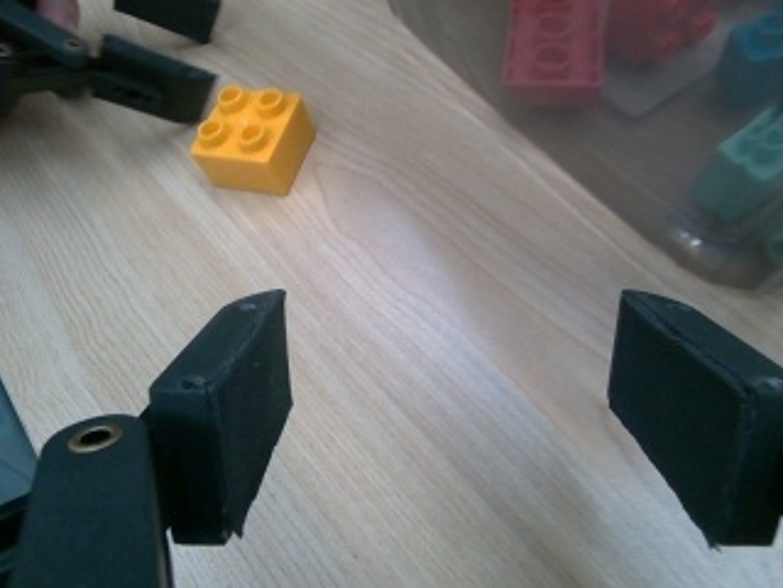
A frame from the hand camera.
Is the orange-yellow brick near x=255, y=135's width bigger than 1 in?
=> yes
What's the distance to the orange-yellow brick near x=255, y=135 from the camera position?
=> 0.182 m
